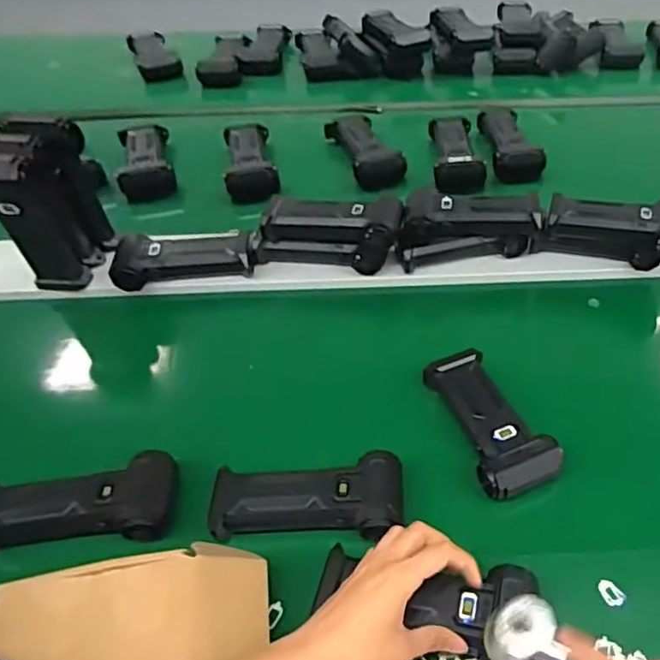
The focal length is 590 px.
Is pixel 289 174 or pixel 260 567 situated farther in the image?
pixel 289 174

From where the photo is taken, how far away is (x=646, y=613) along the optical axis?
0.385 m

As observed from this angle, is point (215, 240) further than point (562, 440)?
Yes

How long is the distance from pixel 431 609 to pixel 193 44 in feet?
3.692

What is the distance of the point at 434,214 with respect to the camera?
26.78 inches

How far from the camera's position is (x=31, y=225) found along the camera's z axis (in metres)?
0.711

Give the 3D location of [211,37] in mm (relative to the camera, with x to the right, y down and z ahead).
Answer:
(-201, -535, 1221)

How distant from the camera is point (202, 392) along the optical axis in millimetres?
891

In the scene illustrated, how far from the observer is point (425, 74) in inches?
44.65

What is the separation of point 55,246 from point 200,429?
0.312 m

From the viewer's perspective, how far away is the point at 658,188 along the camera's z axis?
1.105 m

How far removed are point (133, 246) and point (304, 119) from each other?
38.1 cm

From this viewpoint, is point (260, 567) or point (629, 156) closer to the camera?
point (260, 567)

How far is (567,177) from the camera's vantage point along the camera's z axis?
3.821 feet

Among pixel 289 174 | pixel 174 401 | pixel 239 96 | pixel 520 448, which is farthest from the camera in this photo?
pixel 239 96

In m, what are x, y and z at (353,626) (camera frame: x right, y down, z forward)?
(0.015, 0.178, 0.341)

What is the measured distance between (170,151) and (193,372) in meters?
0.377

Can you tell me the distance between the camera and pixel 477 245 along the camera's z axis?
2.274ft

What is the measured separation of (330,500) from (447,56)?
912 mm

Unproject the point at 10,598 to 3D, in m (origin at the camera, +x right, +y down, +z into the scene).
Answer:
(-0.209, 0.184, 0.428)

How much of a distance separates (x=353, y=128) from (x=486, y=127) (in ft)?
0.692

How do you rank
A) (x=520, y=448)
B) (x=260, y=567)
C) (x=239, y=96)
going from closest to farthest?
(x=260, y=567)
(x=520, y=448)
(x=239, y=96)

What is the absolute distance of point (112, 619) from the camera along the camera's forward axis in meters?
0.407
